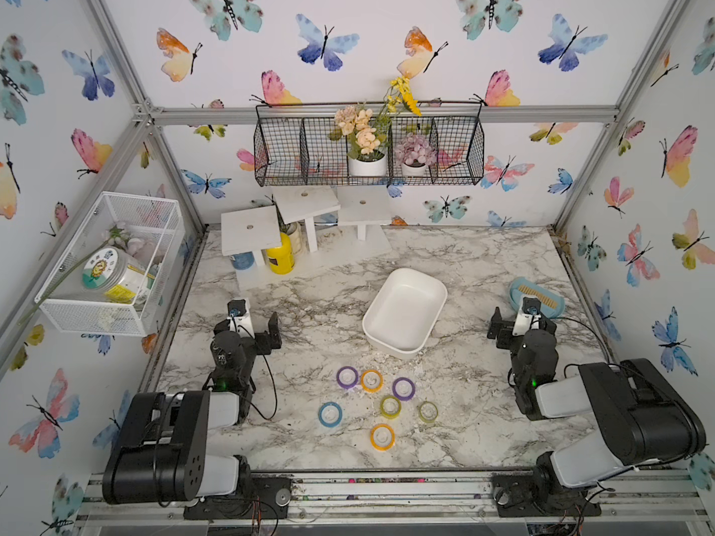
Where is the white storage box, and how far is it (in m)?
(404, 315), 1.022 m
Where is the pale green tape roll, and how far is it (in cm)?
(428, 410), 86.4 cm
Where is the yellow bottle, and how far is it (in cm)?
(280, 260), 104.3 cm
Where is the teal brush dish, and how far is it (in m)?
(551, 304), 1.039 m
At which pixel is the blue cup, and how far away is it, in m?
(244, 260), 1.077 m
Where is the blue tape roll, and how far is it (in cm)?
(321, 419), 85.0 cm
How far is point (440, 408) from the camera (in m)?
0.874
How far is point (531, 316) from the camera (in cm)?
77.7
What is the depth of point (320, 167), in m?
1.133
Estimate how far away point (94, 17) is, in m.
0.772
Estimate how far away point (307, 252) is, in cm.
114.7
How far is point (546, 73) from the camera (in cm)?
89.6
